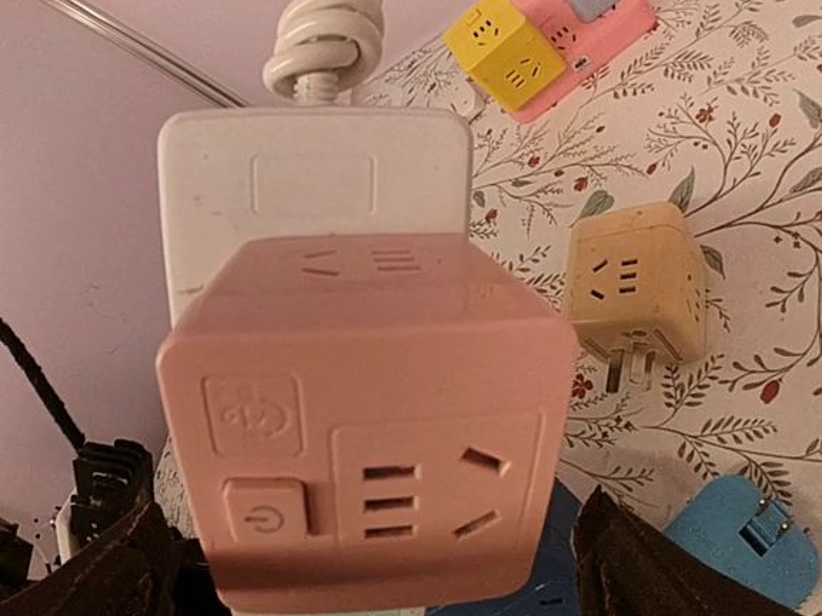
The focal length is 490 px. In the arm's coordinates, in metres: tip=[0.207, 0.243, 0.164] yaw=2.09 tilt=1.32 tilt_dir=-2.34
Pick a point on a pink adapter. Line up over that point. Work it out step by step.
Pink adapter: at (367, 388)
Spot straight below the gripper: (639, 558)
Error right in the image ≈ 0.035 m (measured parallel to the ground, though from here the point appears left of the landing spot)
Error up in the image ≈ 0.007 m
Image right, in the arm's axes = (cos(yaw), sin(yaw)) = (cos(2.09), sin(2.09)) = (-0.496, 0.868)
Image up, in the arm's axes = (-sin(yaw), cos(yaw)) = (-0.868, -0.496)
Move = error right × image right + error up × image up = 0.035 × (-0.496, 0.868) + 0.007 × (-0.868, -0.496) = (-0.023, 0.027) m
Goal = tip + move = (0.207, 0.243) + (-0.023, 0.027) = (0.184, 0.270) m
Length of the move = √((-0.023)² + 0.027²) = 0.035 m
Lined up before moving (within 0.02 m)? 0.035 ≥ 0.02, so no
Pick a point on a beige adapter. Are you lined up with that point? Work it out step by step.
Beige adapter: at (632, 303)
Spot straight below the gripper: (639, 558)
Error right in the image ≈ 0.047 m
Error up in the image ≈ 0.087 m
Image right, in the arm's axes = (cos(yaw), sin(yaw)) = (cos(2.09), sin(2.09)) = (-0.496, 0.868)
Image up, in the arm's axes = (-sin(yaw), cos(yaw)) = (-0.868, -0.496)
Move = error right × image right + error up × image up = 0.047 × (-0.496, 0.868) + 0.087 × (-0.868, -0.496) = (-0.099, -0.002) m
Goal = tip + move = (0.207, 0.243) + (-0.099, -0.002) = (0.108, 0.241) m
Length of the move = √((-0.099)² + (-0.002)²) = 0.099 m
Lined up (within 0.02 m)? 0.099 ≥ 0.02, so no
